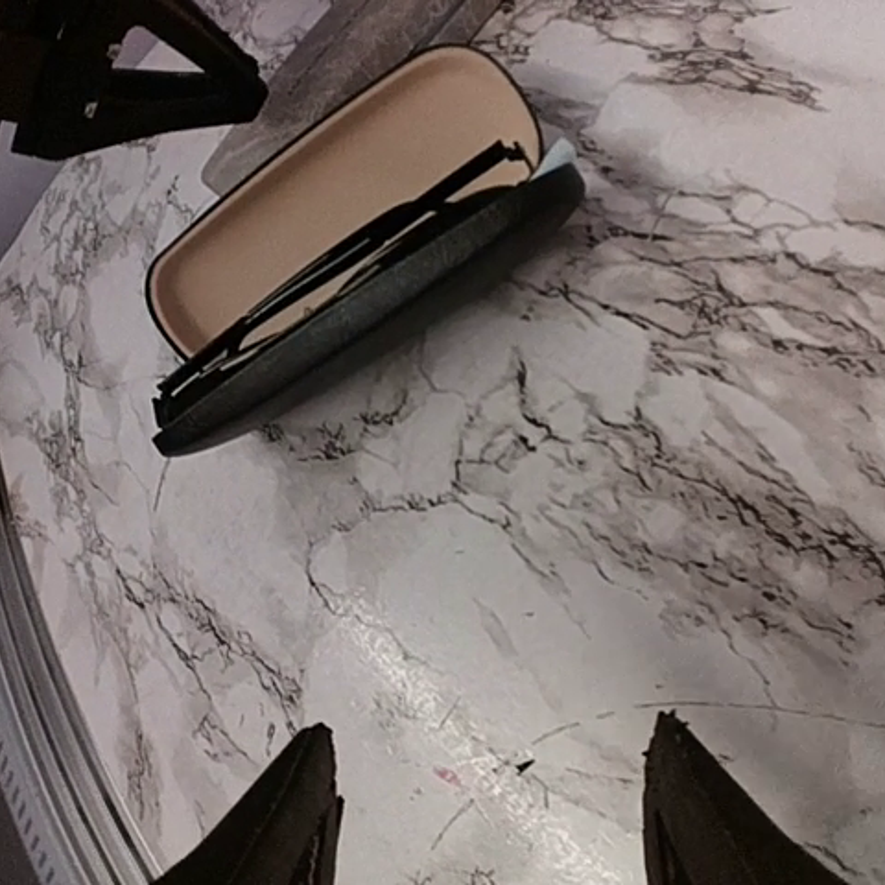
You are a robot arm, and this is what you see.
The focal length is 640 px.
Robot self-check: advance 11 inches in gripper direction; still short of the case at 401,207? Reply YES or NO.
NO.
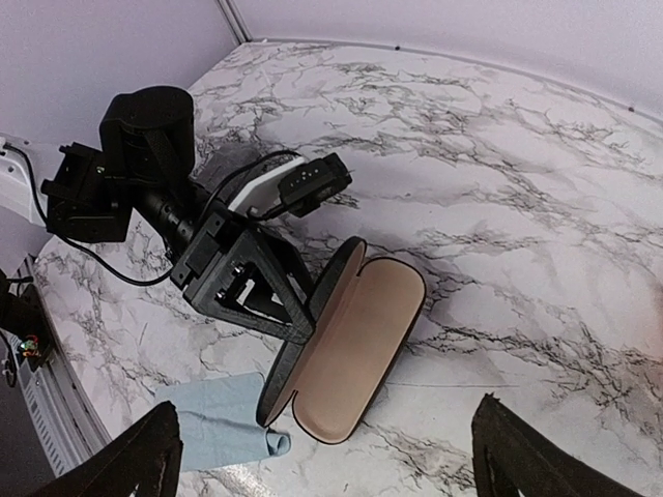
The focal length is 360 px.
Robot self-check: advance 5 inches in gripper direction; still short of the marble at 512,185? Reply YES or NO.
YES.
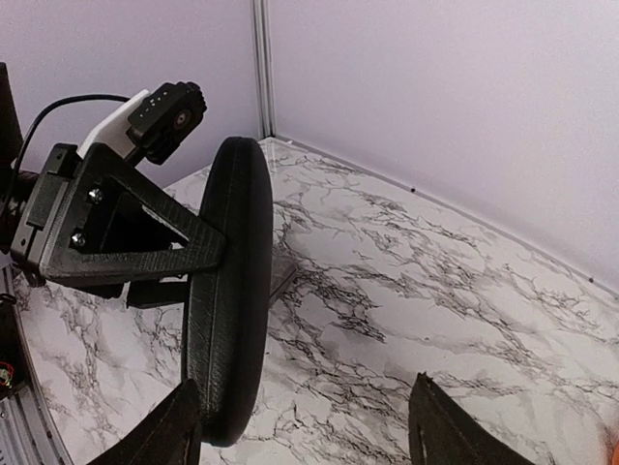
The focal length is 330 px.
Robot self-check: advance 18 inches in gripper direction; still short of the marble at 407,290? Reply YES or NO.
NO.
